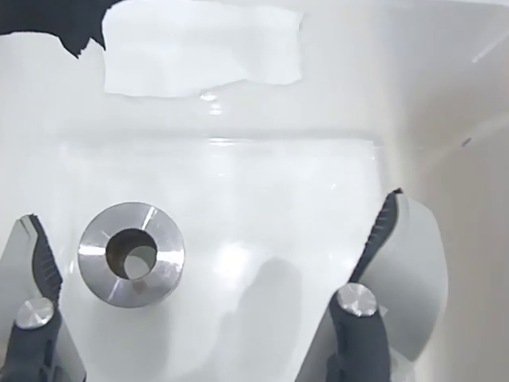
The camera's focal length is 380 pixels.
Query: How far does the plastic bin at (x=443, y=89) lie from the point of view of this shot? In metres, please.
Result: 0.155m
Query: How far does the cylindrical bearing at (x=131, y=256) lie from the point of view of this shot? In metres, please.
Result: 0.183m
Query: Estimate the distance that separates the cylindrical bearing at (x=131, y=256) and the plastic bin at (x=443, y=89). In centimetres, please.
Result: 15.7cm
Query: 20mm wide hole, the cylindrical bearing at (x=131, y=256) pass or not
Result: no
